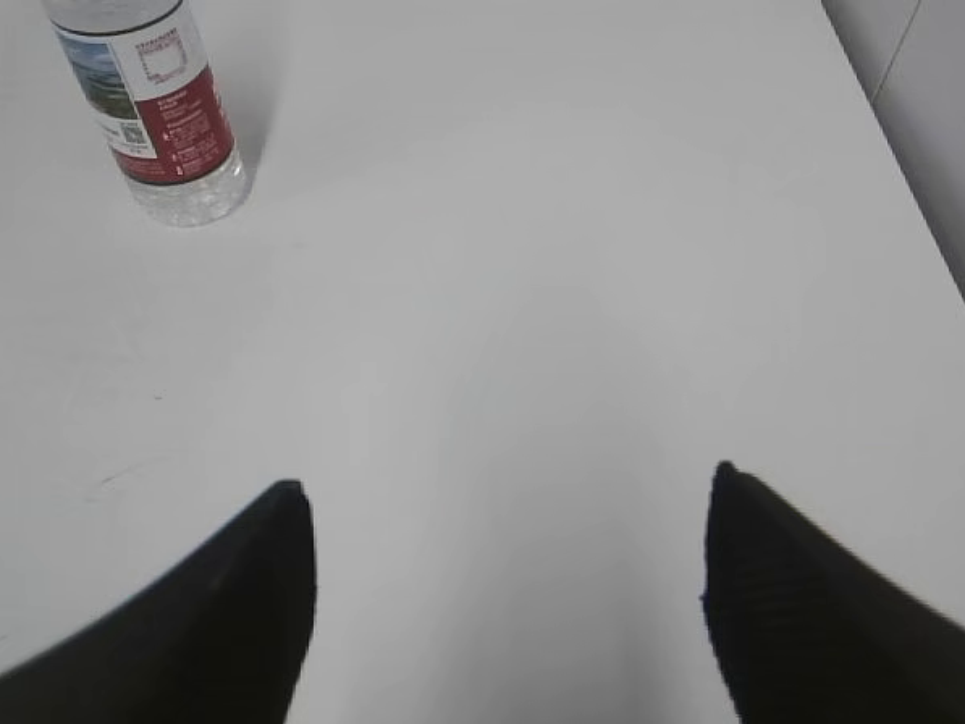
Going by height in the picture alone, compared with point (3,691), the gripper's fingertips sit higher.
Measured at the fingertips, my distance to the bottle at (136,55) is 0.35m.
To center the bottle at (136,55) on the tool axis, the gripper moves 0.17m left and 0.05m up.
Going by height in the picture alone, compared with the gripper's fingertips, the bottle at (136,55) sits higher.
